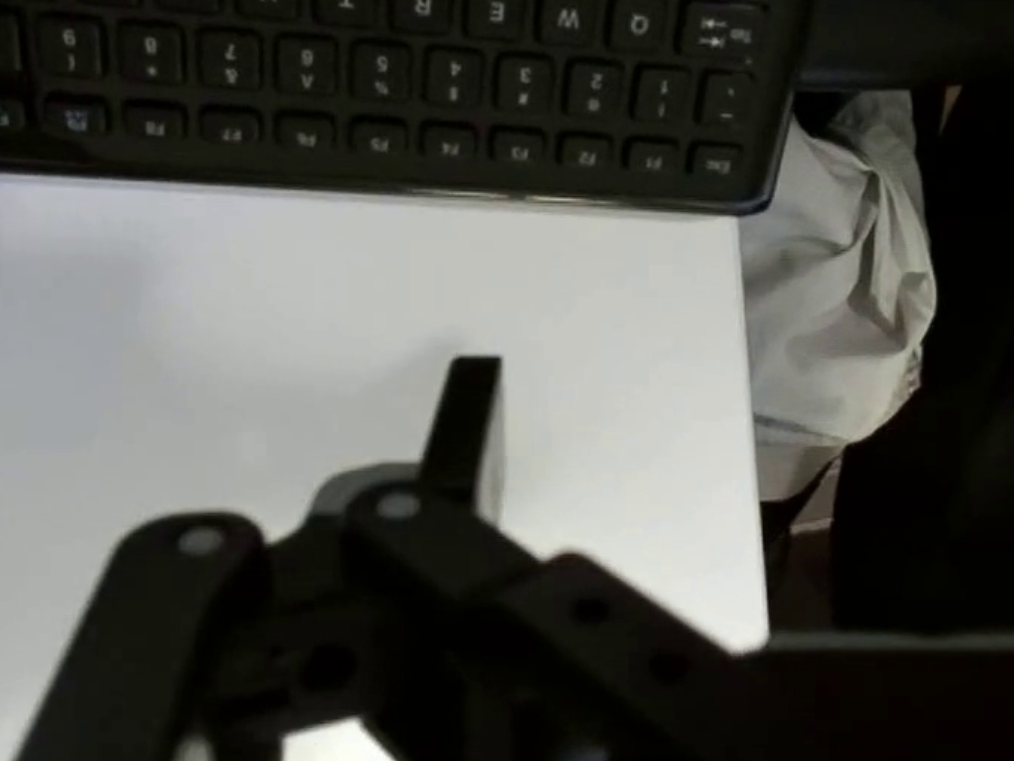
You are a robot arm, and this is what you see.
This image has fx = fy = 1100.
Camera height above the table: 11.9 inches.
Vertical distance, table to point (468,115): 0.6 inches.
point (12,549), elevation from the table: 0.0 inches.
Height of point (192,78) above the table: 0.6 inches.
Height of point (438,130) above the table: 0.8 inches.
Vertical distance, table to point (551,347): 0.0 inches.
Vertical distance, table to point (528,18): 0.6 inches.
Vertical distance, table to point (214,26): 0.6 inches.
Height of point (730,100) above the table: 0.7 inches.
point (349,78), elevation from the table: 0.7 inches.
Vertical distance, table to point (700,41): 0.7 inches.
